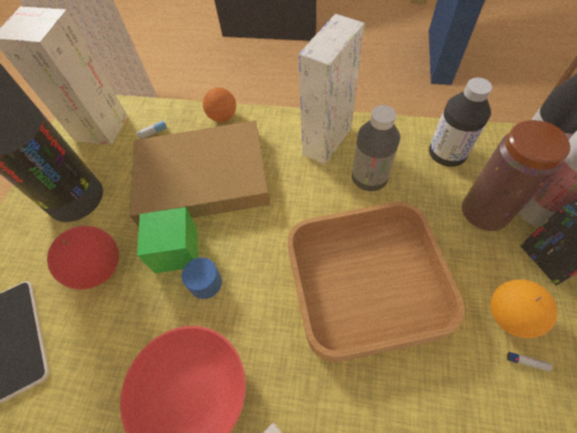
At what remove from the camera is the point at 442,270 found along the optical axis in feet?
1.532

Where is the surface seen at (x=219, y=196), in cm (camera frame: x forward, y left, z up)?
(53.8, 9.9, 2.9)

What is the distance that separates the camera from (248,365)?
1.481 ft

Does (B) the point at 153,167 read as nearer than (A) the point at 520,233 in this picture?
No

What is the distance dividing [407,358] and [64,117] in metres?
0.616

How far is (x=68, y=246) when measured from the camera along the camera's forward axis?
0.459 metres

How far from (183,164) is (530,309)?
1.599 ft

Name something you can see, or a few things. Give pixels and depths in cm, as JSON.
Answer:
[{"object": "bottle", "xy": [462, 124], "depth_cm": 50.6}, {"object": "box", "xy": [329, 86], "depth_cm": 46.4}, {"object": "battery", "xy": [151, 130], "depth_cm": 64.0}]

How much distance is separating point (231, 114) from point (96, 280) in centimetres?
33.1

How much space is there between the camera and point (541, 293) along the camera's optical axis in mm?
416

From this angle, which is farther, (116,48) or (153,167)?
(116,48)

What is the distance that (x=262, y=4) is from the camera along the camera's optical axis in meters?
1.972

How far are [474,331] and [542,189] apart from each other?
0.660 ft

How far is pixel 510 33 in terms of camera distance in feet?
6.730

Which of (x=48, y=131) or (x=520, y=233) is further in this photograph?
(x=520, y=233)

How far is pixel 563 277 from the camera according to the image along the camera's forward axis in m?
0.461

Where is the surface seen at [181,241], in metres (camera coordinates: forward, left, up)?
(0.473, 0.135, -0.031)

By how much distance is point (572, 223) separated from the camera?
41.8cm
